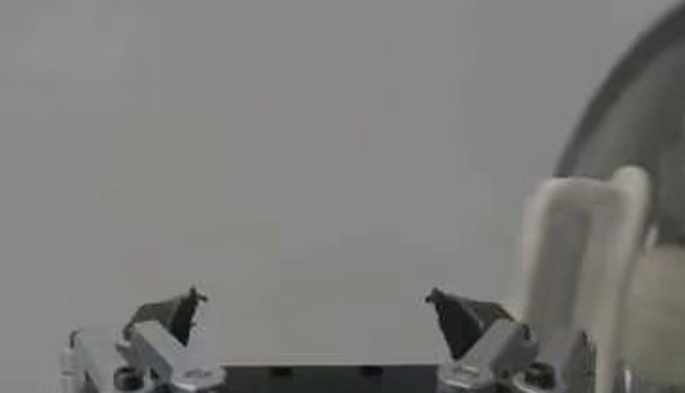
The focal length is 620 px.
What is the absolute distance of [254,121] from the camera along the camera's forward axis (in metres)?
0.552

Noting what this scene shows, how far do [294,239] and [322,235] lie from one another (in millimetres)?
26

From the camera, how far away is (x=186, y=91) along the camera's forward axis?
21.10 inches

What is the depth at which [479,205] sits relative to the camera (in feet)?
1.985

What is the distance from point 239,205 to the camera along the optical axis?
54.2 cm

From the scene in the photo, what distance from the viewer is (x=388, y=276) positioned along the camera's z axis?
22.55 inches

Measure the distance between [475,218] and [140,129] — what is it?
0.319 meters

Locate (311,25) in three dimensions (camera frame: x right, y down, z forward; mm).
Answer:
(-30, -161, 578)

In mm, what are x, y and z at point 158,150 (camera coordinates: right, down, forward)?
(-160, -40, 526)

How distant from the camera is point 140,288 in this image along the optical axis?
0.532 m

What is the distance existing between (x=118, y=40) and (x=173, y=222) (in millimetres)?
166

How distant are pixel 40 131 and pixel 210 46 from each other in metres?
0.166

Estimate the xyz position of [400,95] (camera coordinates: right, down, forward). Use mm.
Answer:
(53, -97, 595)

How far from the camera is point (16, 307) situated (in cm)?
51.8

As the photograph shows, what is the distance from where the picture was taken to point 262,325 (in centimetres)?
54.9

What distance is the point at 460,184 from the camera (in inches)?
23.71

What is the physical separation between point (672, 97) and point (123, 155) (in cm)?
40.5

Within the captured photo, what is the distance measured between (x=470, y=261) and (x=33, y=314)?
0.395 meters
